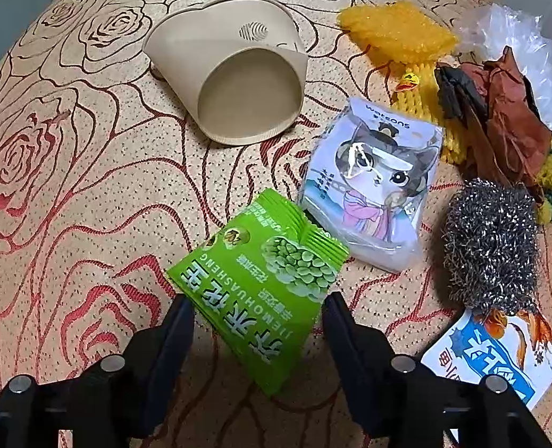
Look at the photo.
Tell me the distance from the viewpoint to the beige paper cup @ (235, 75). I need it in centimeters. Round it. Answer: 13 cm
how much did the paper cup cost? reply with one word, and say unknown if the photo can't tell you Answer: unknown
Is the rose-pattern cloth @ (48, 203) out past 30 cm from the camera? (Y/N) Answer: N
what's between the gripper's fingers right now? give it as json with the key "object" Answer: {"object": "green packet"}
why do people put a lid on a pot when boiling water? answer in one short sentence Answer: it traps heat so the water boils faster.
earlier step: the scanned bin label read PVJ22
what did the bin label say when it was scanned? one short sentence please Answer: the bin label read PVJ22.
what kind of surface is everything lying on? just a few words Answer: a beige surface with dark red swirly patterns
